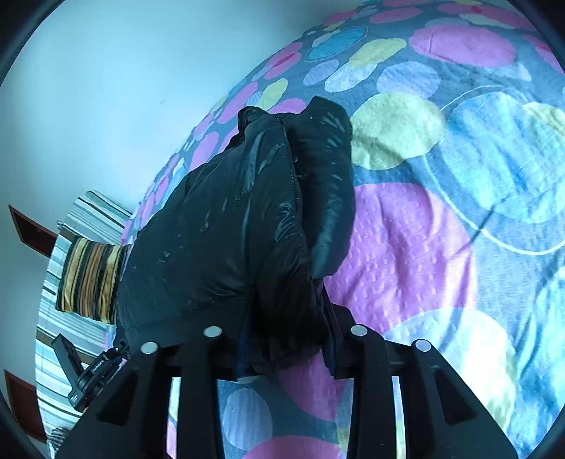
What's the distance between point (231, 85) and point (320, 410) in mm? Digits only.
876
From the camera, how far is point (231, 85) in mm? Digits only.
637
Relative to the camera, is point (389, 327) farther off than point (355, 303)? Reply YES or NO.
NO.
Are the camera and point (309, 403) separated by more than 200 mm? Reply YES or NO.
NO.
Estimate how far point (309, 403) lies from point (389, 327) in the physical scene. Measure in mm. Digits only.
68
